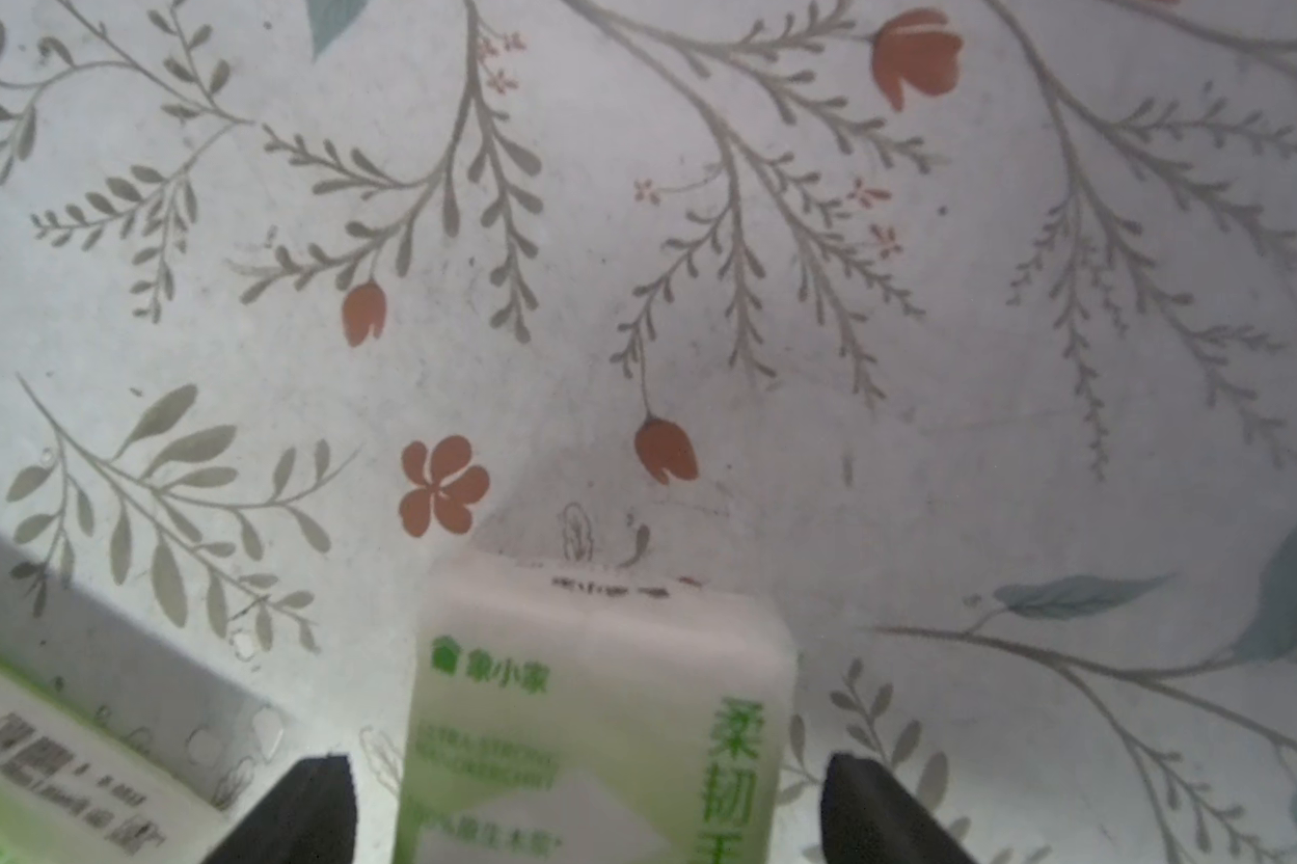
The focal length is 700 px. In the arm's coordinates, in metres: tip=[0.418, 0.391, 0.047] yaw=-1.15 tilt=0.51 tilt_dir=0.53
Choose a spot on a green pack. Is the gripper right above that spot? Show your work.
Green pack: pixel (583, 799)
Spot straight below the gripper: (589, 803)
Offset right in the image: about 0.000 m
Offset up in the image: about 0.002 m
Image right, in the arm's axes = (cos(yaw), sin(yaw)) = (cos(-1.15), sin(-1.15)) = (0.408, -0.913)
Image up, in the arm's axes = (-sin(yaw), cos(yaw)) = (0.913, 0.408)
Move = offset right * image right + offset up * image up = 0.000 * (0.408, -0.913) + 0.002 * (0.913, 0.408) = (0.002, 0.001) m
Target = tip + move = (0.418, 0.391) + (0.002, 0.001) = (0.420, 0.392) m
Length of the move = sqrt(0.002^2 + 0.001^2) = 0.002 m
Lined up (within 0.02 m)? 0.002 < 0.02, so yes
